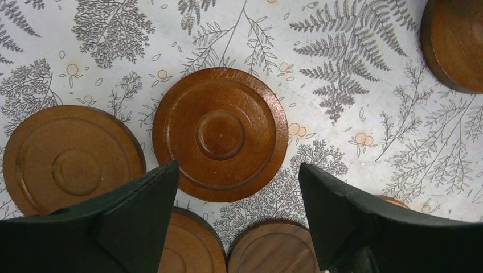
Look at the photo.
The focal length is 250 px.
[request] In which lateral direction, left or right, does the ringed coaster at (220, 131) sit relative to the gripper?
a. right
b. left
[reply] b
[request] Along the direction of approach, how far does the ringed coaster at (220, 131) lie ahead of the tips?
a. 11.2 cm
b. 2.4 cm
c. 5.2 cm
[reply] c
